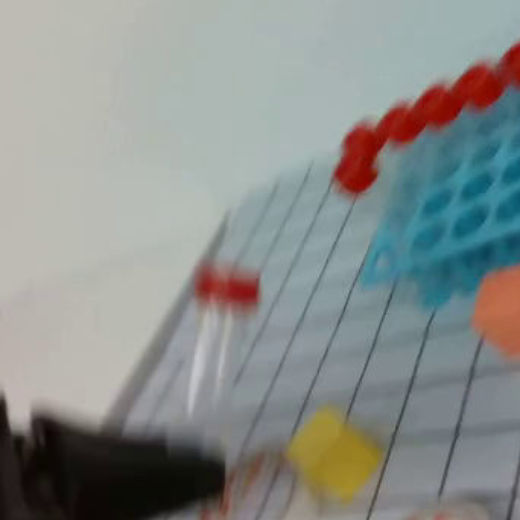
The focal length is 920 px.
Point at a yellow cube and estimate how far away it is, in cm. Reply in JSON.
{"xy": [329, 450], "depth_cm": 49.5}
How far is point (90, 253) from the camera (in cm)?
116.5
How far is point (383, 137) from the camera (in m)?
0.576
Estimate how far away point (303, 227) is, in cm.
77.7
